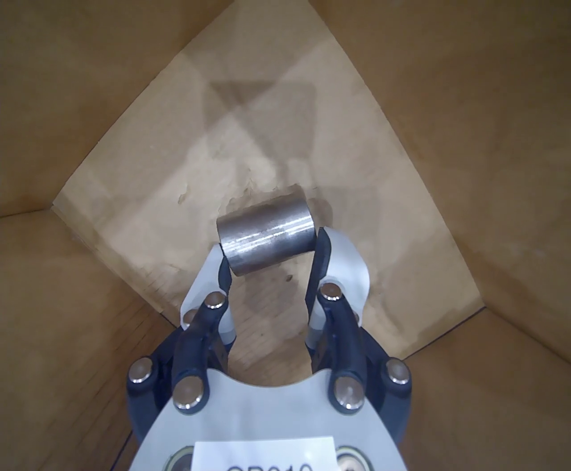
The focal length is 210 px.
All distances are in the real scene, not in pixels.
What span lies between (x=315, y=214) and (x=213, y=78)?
0.109m

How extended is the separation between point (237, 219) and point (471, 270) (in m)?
0.186

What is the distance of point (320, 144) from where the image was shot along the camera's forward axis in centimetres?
13.8

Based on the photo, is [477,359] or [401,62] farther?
[477,359]

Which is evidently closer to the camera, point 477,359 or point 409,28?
point 409,28

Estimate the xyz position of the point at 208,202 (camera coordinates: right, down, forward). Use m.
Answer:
(-0.049, -0.024, 0.150)

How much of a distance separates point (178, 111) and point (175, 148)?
0.90 inches

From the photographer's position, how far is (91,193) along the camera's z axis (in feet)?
0.484

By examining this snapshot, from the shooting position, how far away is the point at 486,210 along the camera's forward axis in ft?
0.360

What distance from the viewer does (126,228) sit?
0.155m

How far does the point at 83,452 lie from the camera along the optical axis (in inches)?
3.58

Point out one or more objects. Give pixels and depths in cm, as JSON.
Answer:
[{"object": "short metal cylinder", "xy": [265, 238], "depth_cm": 11.0}, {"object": "box floor", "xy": [267, 133], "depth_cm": 13.6}]

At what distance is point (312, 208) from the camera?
0.151m

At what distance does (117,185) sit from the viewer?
146mm

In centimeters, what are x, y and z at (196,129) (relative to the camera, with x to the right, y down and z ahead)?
(-5.3, -7.0, 13.5)

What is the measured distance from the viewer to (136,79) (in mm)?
118

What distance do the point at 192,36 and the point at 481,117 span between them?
6.14 inches
